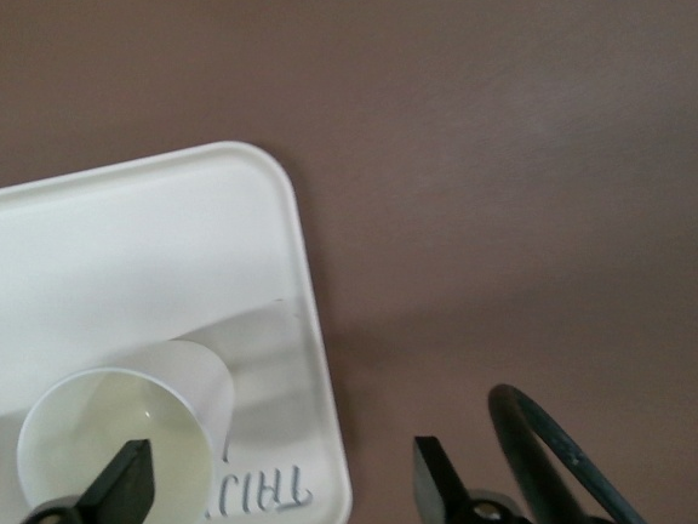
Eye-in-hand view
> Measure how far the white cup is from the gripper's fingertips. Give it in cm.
10.3
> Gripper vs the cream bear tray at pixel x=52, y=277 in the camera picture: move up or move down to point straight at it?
up
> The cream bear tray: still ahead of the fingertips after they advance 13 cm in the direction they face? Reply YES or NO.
NO.
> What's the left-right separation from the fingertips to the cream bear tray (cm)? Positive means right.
-12.8
